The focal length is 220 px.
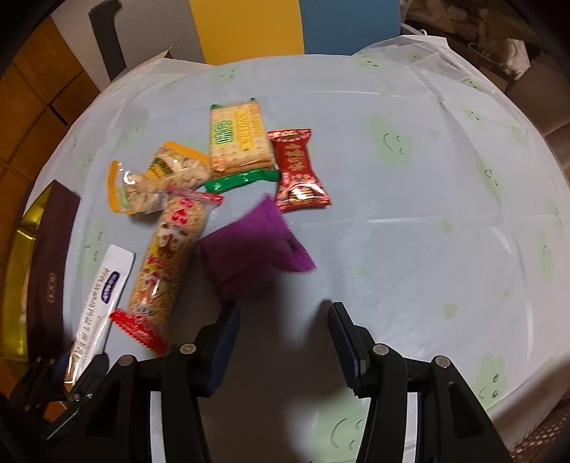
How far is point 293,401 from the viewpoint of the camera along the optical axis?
0.109 m

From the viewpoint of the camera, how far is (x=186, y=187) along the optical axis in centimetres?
15.2

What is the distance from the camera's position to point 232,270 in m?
0.125

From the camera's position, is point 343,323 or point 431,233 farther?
point 431,233

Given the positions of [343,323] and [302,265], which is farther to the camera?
[302,265]

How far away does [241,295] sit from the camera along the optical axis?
13.4 centimetres

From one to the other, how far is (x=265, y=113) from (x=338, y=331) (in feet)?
0.676

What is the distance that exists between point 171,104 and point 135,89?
0.219 metres

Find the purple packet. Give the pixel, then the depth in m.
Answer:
[255, 246], 0.126 m

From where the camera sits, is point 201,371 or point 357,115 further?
point 357,115

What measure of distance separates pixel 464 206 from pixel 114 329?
1.029ft

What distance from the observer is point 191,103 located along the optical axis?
0.716 feet

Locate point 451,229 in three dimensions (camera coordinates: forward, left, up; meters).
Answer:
(0.133, -0.132, 0.015)

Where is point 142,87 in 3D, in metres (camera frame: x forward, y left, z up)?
(0.293, 0.293, 0.338)

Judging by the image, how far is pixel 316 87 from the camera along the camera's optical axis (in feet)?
0.666

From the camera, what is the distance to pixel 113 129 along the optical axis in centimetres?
23.8

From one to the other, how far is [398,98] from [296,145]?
16.5 centimetres

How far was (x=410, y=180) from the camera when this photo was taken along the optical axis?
0.151m

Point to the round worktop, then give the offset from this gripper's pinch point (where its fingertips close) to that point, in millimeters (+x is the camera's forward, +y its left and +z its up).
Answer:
(410, 249), offset (4, -87, 36)
